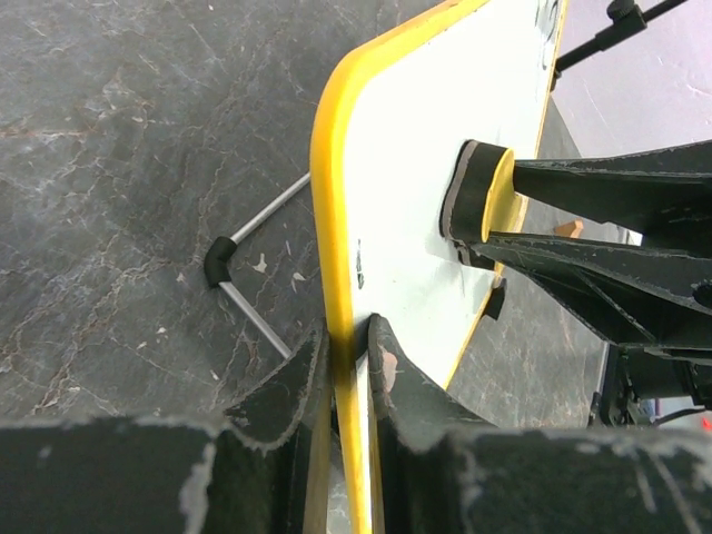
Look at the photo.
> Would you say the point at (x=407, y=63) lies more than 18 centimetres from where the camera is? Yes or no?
No.
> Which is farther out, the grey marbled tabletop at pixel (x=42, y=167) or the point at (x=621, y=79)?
point at (x=621, y=79)
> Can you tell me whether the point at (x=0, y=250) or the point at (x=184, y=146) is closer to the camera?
point at (x=0, y=250)
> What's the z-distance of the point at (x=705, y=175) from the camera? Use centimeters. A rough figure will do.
16
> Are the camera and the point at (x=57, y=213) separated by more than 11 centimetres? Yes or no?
Yes.
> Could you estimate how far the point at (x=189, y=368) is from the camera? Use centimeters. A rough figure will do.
21
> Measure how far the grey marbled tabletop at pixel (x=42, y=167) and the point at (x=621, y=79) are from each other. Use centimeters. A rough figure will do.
73
